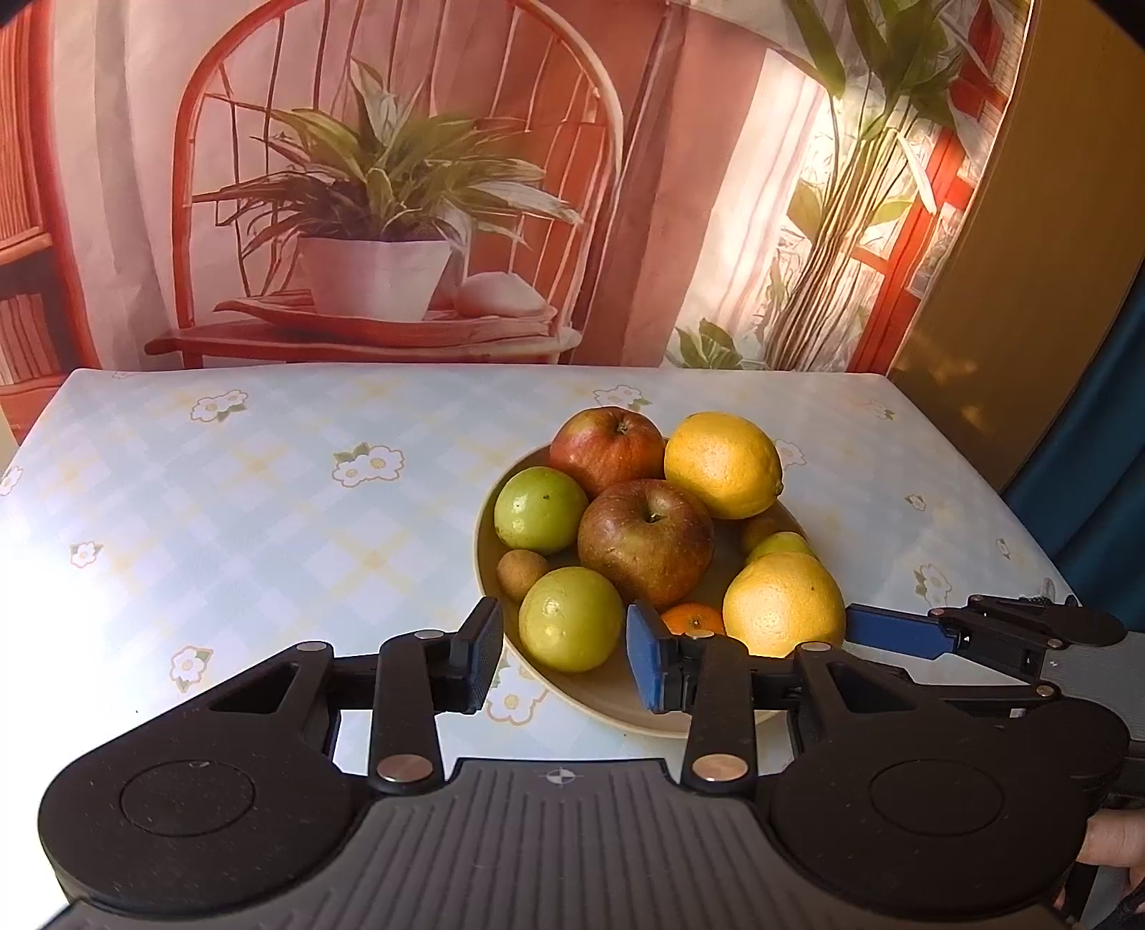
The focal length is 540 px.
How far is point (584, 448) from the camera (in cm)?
28.2
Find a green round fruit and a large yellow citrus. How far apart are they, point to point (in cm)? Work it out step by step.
Green round fruit: at (538, 508), depth ≈ 26.0 cm
Large yellow citrus: at (721, 456), depth ≈ 25.6 cm
Offset in the image plane ≈ 9.4 cm
Depth offset = 26.0 - 25.6 = 0.4 cm
Total distance = √(offset in the image plane² + depth offset²) = √(9.4² + 0.4²) = 9.4 cm
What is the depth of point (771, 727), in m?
0.24
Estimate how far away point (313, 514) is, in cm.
28.3
